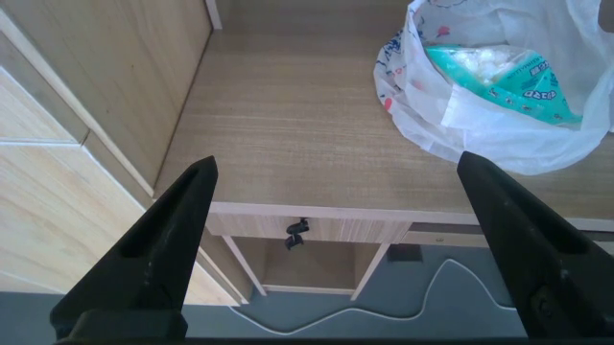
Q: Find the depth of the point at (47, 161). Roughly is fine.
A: 0.28 m
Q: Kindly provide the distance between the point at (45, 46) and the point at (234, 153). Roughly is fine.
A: 0.21 m
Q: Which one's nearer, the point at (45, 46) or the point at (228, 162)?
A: the point at (45, 46)
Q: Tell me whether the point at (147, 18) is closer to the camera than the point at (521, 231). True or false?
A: false
